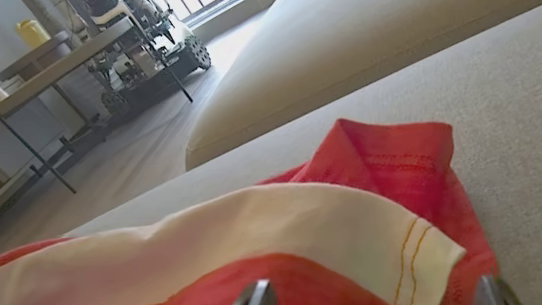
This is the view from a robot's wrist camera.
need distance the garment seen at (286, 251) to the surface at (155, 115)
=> About 289.4 centimeters.
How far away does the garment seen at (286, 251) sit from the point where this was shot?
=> About 13.8 centimeters.
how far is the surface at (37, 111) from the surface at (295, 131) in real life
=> About 303.6 centimeters.
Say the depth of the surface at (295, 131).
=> About 39.5 centimeters.
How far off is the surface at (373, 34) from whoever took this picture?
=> About 60.8 centimeters.
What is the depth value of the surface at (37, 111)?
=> About 313.0 centimeters.
